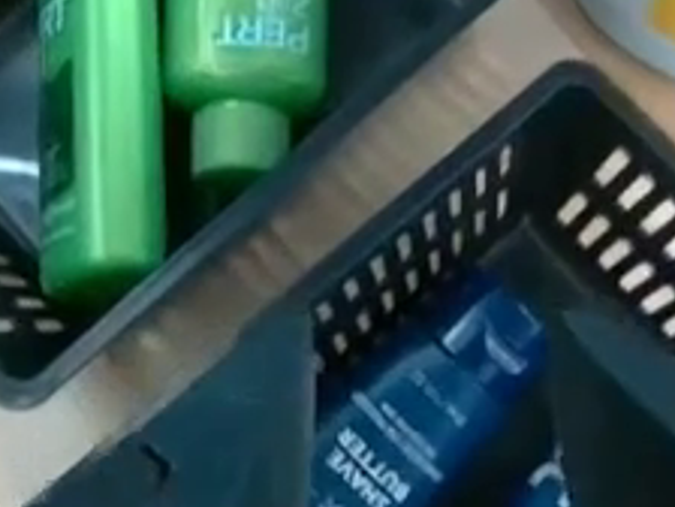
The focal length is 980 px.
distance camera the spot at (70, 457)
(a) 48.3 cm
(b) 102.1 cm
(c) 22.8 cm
(c) 22.8 cm

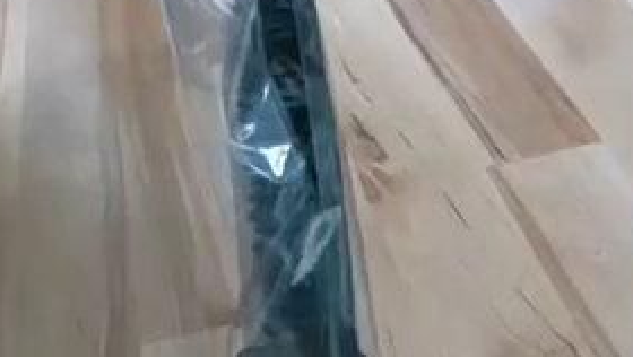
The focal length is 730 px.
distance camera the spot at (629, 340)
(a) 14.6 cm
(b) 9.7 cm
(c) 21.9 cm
(c) 21.9 cm

